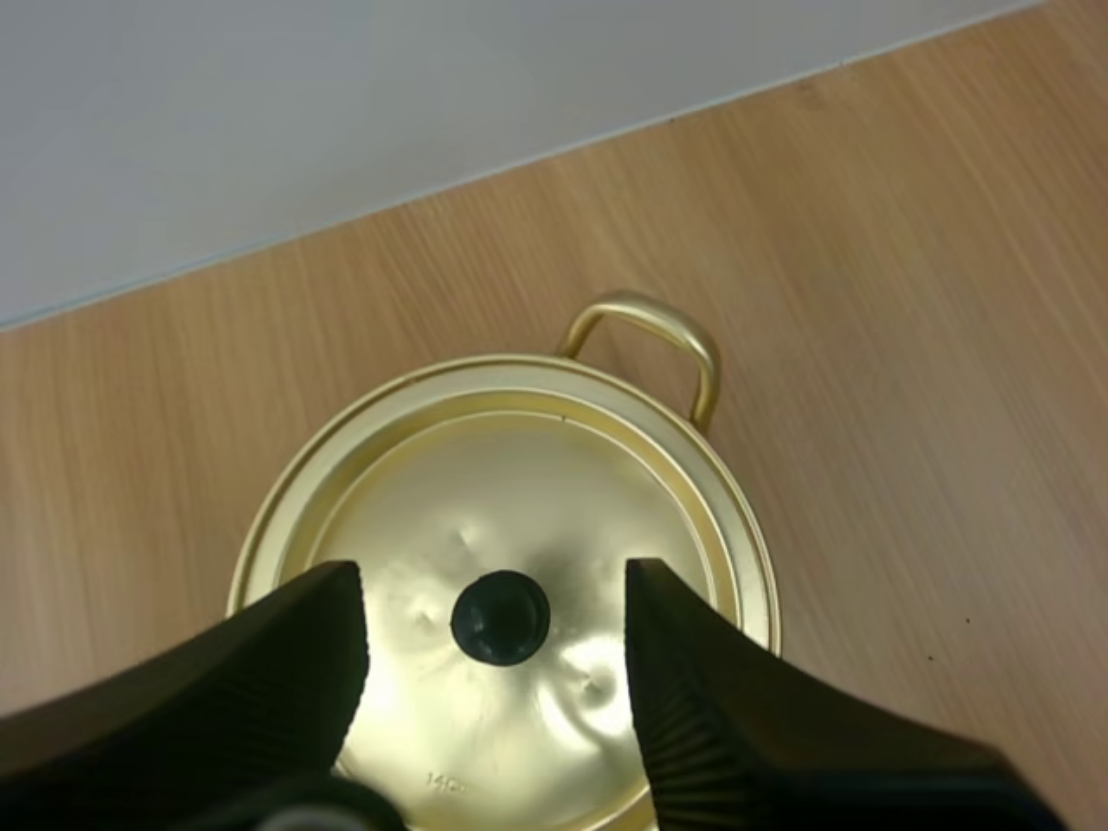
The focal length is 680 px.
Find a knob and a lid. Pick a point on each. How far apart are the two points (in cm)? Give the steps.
Knob: pixel (499, 617), depth ≈ 18.4 cm
Lid: pixel (521, 494), depth ≈ 21.3 cm
Difference in the image plane ≈ 3.0 cm
Depth difference = 21.3 - 18.4 = 2.9 cm
Distance = √(difference in the image plane² + depth difference²) = √(3.0² + 2.9²) = 4.2 cm
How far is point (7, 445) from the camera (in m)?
0.30
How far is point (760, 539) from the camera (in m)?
0.21
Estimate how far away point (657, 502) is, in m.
0.22
